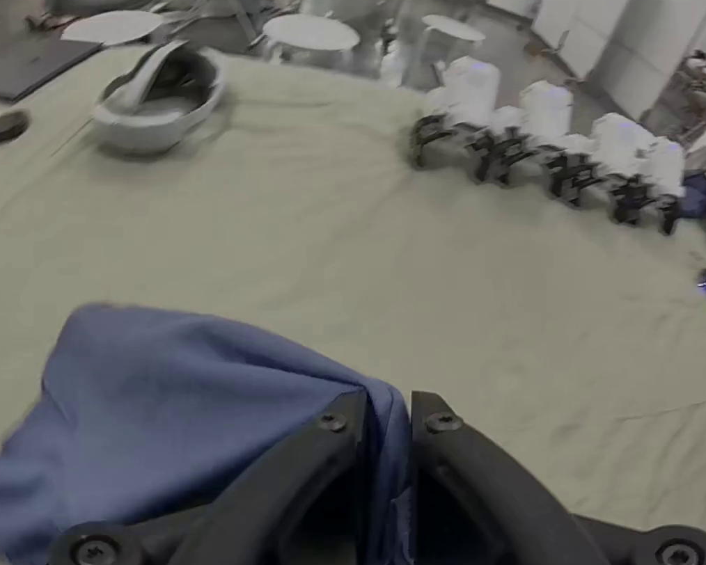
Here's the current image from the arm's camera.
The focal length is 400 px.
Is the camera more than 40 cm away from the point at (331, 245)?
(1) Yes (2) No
1
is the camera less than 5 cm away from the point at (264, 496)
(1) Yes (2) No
2
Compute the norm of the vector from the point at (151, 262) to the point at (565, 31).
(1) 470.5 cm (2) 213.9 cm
1
